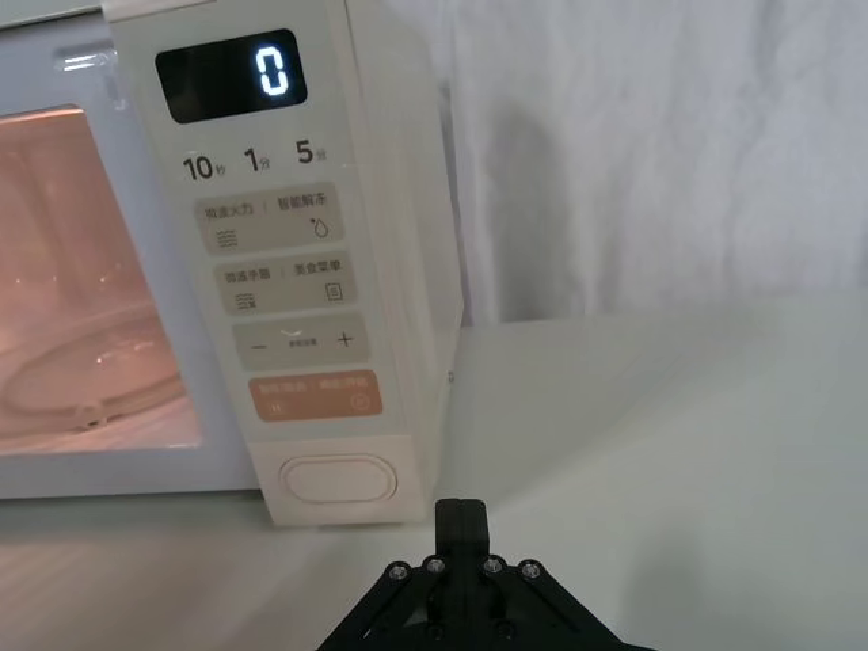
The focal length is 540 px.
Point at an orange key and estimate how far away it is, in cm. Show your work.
Position in the image: (315, 396)
Endpoints: (254, 401), (378, 391)
Span in the image = sqrt((378 - 254)^2 + (401 - 391)^2) = 124 px
True span: about 5.7 cm
Distance = focal length * true span / span in the image = 540 * 5.7 / 124 = 24.8 cm
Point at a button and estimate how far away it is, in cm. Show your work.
Position in the image: (337, 480)
Endpoints: (281, 479), (396, 479)
Span in the image = 396 - 281 = 115 px
True span: about 5.6 cm
Distance = focal length * true span / span in the image = 540 * 5.6 / 115 = 26.3 cm
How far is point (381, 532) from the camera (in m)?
0.275
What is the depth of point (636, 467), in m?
0.296
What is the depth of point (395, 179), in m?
0.240
